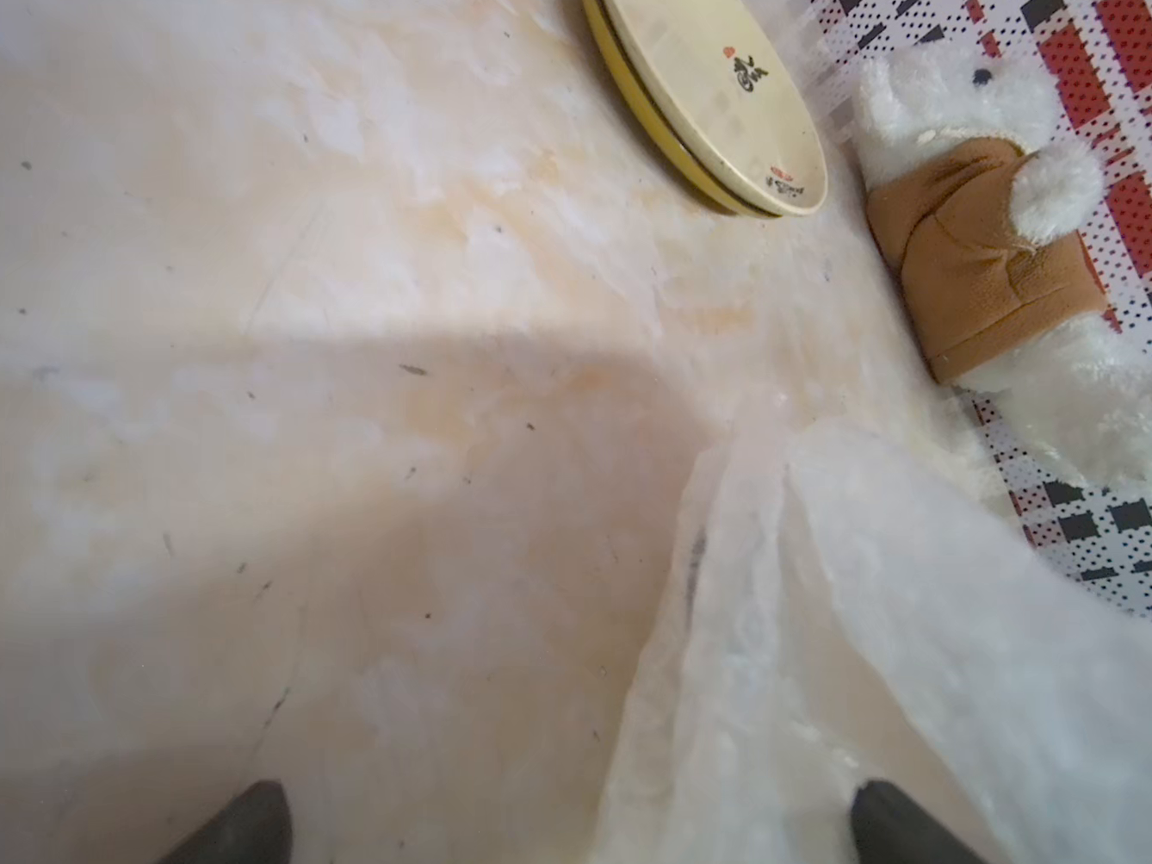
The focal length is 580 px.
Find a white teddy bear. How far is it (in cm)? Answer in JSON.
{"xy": [983, 194], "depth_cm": 34.1}
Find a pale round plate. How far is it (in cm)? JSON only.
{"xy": [702, 57], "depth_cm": 25.9}
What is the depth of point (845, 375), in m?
0.291
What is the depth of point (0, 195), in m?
0.093
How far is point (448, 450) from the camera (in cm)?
13.2
